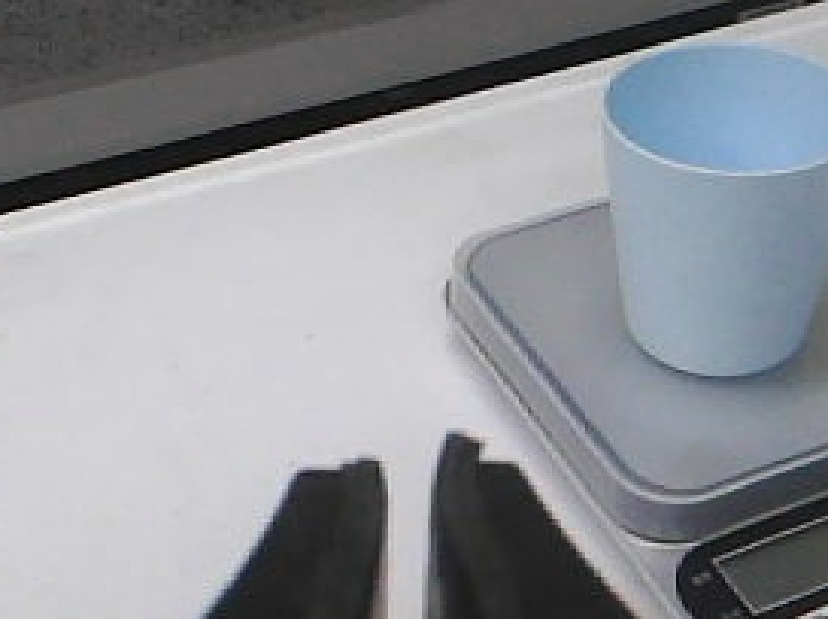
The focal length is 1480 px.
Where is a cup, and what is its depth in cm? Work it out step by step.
Position in the image: (732, 135)
Endpoints: (735, 43), (735, 374)
Span in the image = 374 − 43 = 331 px
True span ≈ 10.1 cm
Depth = focal length × true span ÷ span in the image = 1480 × 10.1 ÷ 331 = 45.2 cm
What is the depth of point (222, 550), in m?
0.46
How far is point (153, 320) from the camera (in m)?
0.56
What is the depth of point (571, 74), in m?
0.70
